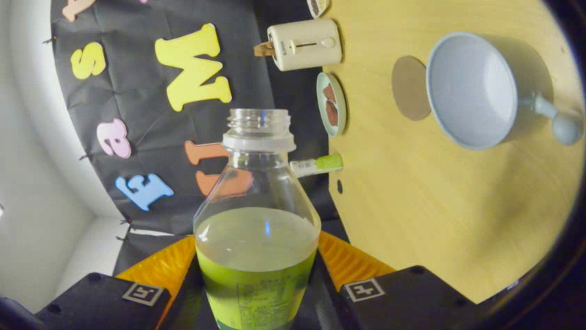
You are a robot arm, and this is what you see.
Q1. Okay, the point at (295, 266) versus the wooden table located at (432, 218): which one's closer to the camera?
[a] the point at (295, 266)
[b] the wooden table located at (432, 218)
A1. a

Q2. What distance separates the cream toaster located at (305, 45) from the camera?
[a] 433 millimeters
[b] 646 millimeters
A2. a

Q3. Can you see whether the point at (426, 245) or the point at (298, 105) is farther from the camera?
[a] the point at (298, 105)
[b] the point at (426, 245)
A3. a

Q4. Depth check: is the point at (132, 40) in front of the point at (412, 172) from the camera's point of view?
[a] Yes
[b] No
A4. b

Q5. please estimate depth for the point at (228, 205)
[a] 95 millimeters
[b] 44 millimeters
A5. a

Q6. How far does the point at (98, 19) lie from the point of view of this shot?
[a] 148 millimeters
[b] 332 millimeters
[c] 497 millimeters
[d] 222 millimeters
A6. c

Q7. Estimate the distance that separates the cream toaster located at (305, 45) and the point at (98, 19).
[a] 1011 millimeters
[b] 1539 millimeters
A7. a

